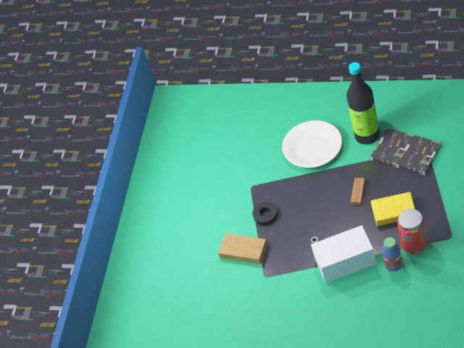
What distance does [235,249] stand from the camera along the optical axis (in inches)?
129.15

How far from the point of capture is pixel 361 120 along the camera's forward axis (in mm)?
3363

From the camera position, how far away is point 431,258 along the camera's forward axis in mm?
3160

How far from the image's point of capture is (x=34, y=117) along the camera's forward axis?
4.76m

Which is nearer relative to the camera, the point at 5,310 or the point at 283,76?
the point at 5,310

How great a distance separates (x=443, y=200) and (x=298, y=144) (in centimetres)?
48.4

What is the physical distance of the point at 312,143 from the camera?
3490mm

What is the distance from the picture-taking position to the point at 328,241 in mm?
3170

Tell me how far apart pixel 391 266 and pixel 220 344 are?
50.5cm

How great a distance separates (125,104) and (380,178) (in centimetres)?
79.9

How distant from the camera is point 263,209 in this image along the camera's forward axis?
3.37 metres

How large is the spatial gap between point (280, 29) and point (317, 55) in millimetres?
229

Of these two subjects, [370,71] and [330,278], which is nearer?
[330,278]

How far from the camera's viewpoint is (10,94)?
16.003ft

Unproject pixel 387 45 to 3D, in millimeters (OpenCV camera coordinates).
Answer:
(614, -508, 4596)

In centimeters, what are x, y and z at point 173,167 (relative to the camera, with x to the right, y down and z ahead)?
(-17.8, -2.1, 355.3)

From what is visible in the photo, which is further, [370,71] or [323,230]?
[370,71]
